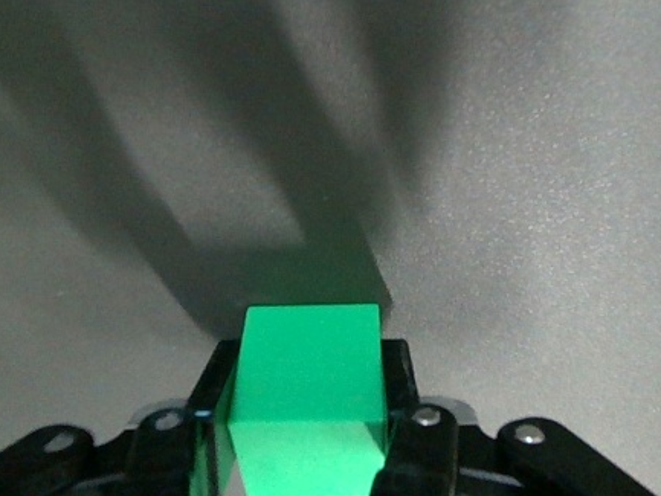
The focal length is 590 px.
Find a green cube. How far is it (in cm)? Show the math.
Position in the image: (307, 421)
Endpoints: (232, 404), (383, 401)
Size in the image = √((383 - 232)² + (404 - 401)²) = 151 px
Real size ≈ 3.4 cm
Distance = focal length × real size / size in the image = 590 × 3.4 / 151 = 13.3 cm
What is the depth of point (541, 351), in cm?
16.4
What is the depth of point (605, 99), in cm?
11.8
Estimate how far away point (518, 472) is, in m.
0.104
